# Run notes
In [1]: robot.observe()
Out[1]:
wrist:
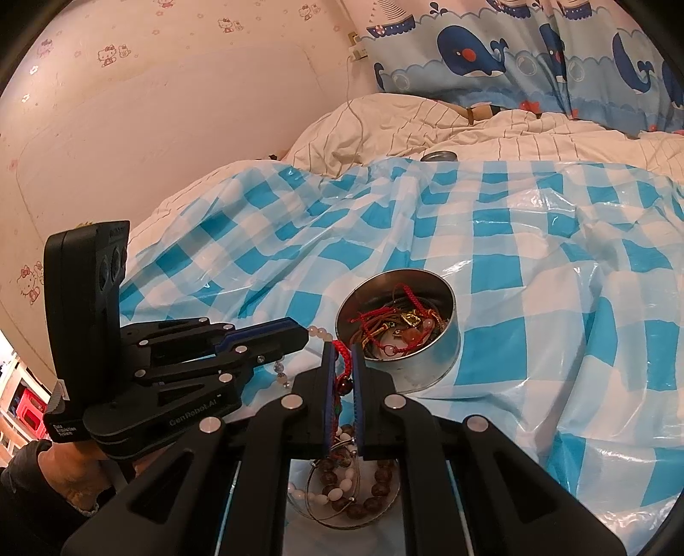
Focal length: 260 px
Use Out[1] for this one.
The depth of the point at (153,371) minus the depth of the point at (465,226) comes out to -0.23 meters.
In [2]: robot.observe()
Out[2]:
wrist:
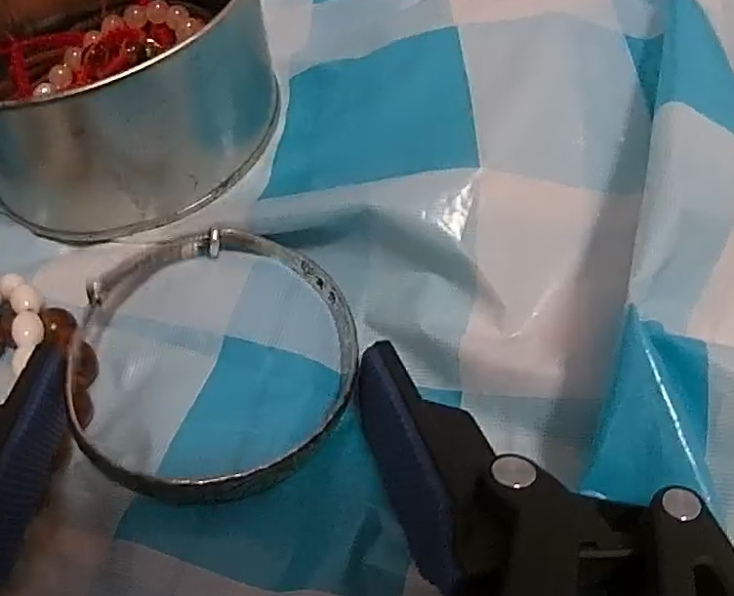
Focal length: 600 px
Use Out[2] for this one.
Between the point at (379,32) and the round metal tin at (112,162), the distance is 0.10 meters.
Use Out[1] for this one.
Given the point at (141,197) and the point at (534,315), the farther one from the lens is the point at (141,197).
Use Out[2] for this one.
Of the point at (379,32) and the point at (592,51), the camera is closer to the point at (592,51).
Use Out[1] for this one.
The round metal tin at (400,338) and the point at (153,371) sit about 0.18 meters from each other.
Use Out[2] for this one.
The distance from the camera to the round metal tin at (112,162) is 0.13 meters.
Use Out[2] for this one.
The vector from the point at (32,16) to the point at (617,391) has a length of 0.20 meters.
